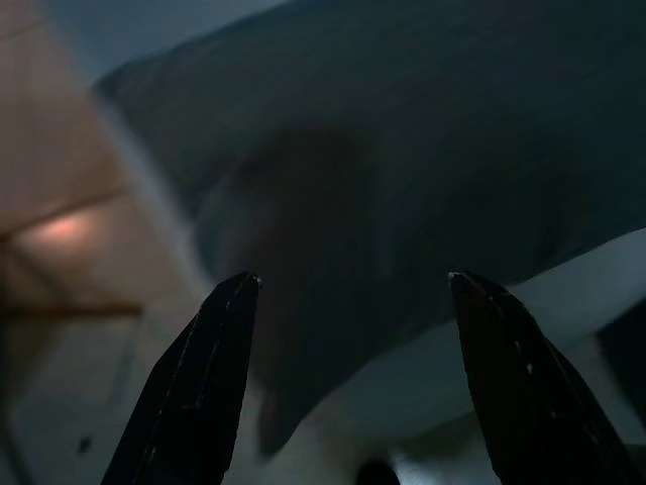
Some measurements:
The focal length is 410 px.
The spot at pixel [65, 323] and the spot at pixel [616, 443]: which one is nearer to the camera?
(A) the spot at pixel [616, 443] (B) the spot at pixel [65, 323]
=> (A)
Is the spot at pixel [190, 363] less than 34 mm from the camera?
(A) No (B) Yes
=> (A)
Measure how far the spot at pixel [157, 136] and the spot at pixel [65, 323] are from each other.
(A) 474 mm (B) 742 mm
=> (B)
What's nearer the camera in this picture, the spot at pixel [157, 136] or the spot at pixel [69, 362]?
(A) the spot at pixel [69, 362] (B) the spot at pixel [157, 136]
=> (B)
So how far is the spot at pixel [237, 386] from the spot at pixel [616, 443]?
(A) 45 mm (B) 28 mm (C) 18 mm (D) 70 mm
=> (D)
